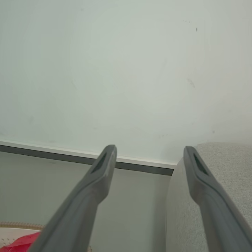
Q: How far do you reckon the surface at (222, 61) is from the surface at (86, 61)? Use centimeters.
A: About 45.7 cm.
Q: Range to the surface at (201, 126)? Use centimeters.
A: About 63.5 cm.
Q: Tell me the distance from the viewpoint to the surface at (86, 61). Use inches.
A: About 24.7 in.
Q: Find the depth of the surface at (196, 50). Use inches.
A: About 21.0 in.
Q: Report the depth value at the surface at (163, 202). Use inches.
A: About 25.0 in.
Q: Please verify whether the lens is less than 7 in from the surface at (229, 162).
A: No.
